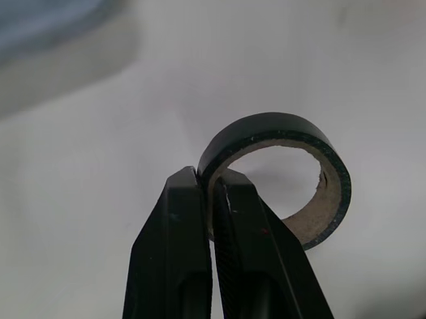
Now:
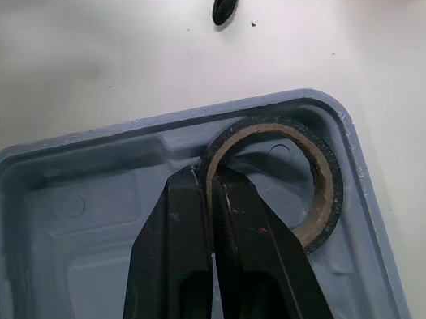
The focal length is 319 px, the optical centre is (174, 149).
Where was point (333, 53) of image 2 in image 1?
out of view
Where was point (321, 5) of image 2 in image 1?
out of view
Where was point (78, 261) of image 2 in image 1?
out of view
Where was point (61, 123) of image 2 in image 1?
out of view
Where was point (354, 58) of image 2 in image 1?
out of view
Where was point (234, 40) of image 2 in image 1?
out of view
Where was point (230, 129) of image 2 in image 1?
moved
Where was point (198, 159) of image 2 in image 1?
moved
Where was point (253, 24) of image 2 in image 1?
out of view
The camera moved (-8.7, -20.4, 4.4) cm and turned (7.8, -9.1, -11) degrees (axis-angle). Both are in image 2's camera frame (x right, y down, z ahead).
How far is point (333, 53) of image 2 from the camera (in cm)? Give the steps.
Match in image 1: out of view, so can't triangulate
Depth ≈ 11.6 cm
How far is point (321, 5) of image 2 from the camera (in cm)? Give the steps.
Match in image 1: out of view, so can't triangulate
Depth ≈ 12.0 cm
